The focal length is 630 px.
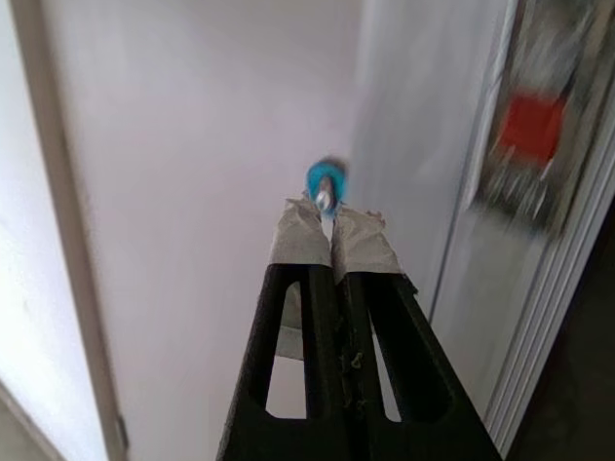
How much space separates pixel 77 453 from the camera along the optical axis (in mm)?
1372

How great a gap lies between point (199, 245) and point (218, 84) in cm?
20.3

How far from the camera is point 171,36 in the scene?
1.890 ft

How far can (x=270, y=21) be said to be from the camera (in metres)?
0.482

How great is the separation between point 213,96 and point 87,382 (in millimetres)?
724

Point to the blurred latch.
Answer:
[530, 132]

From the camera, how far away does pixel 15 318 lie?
125.3 centimetres

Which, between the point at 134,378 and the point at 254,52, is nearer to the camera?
the point at 254,52

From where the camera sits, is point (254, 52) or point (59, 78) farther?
point (59, 78)

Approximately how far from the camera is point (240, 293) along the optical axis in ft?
2.204

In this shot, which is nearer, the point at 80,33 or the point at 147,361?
the point at 80,33

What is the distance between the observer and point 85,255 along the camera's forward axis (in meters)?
0.942

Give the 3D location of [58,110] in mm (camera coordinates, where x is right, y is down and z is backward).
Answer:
(-328, -157, -808)

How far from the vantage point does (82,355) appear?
1054 mm

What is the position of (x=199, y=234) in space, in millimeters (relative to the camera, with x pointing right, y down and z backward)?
(-120, 5, -682)

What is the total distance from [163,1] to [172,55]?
0.156 ft

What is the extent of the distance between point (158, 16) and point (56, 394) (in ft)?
3.164

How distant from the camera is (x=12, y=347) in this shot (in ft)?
4.550
